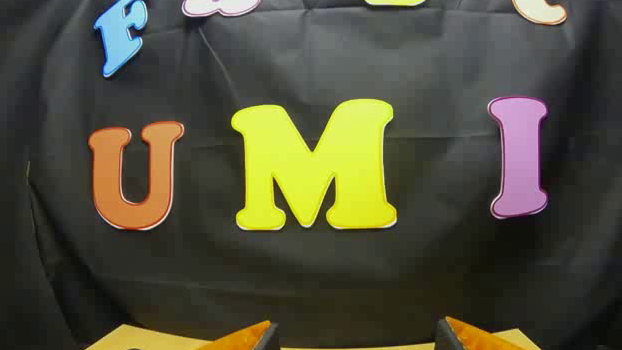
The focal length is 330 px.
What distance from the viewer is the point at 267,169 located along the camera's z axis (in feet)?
2.178

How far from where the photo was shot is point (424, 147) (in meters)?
0.625

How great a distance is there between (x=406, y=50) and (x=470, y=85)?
172mm

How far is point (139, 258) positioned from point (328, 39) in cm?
75.2

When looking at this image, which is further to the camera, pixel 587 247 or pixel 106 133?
pixel 106 133

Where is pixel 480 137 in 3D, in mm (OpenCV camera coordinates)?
(362, -97, 610)

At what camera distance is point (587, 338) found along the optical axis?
1.648 feet

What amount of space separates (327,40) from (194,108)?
355mm

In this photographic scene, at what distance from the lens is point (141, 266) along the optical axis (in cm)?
69.3

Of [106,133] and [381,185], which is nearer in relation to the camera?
[381,185]

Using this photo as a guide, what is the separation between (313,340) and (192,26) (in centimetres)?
93.6

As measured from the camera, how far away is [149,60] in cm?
73.8

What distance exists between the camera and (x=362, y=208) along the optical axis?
631 mm

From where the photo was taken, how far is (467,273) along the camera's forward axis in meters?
0.593

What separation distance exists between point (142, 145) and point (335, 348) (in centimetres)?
71.7

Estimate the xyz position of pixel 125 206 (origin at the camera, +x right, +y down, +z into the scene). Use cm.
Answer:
(-48.1, 8.3, 71.1)

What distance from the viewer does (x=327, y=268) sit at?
0.632 m

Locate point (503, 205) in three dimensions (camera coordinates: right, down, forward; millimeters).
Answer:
(410, 72, 587)

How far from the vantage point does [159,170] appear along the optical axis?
27.71 inches

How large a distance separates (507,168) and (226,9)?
32.51 inches

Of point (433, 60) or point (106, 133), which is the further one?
point (106, 133)
